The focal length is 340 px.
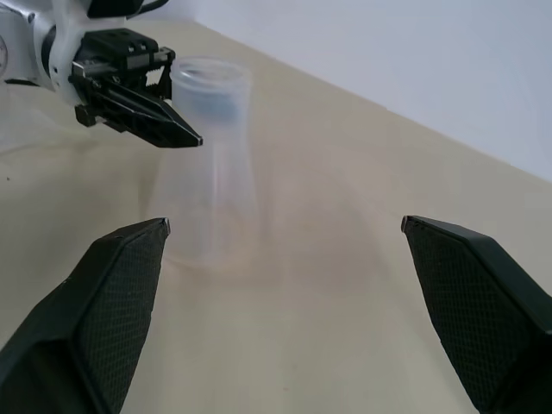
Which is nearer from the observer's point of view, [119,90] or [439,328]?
[439,328]

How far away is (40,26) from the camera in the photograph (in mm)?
217

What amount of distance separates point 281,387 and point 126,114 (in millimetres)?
186

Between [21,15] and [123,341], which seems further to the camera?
[21,15]

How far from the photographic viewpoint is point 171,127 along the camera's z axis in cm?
19.3

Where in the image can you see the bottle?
(210, 113)

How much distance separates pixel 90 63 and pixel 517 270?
0.235m

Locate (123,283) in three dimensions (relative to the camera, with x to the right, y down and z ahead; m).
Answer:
(-0.031, 0.016, 0.070)

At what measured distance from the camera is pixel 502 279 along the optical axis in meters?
0.063

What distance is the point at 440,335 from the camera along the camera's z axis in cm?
8.0

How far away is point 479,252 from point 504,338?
1.7 cm

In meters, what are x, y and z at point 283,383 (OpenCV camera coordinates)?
(0.007, 0.104, 0.199)

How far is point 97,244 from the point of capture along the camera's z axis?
0.074 metres

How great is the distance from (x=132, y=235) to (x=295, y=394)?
161 millimetres

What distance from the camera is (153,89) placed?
248 mm

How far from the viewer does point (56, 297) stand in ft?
0.198

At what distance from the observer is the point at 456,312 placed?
7.3 cm
